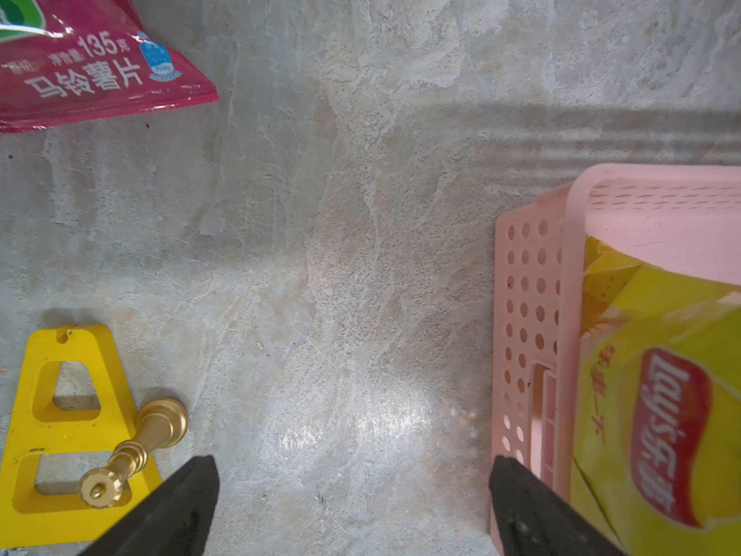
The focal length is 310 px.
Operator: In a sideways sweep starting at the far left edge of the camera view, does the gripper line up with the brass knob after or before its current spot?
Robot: before
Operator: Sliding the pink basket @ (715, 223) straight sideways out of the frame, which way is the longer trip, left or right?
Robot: left
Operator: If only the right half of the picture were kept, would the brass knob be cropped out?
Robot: yes
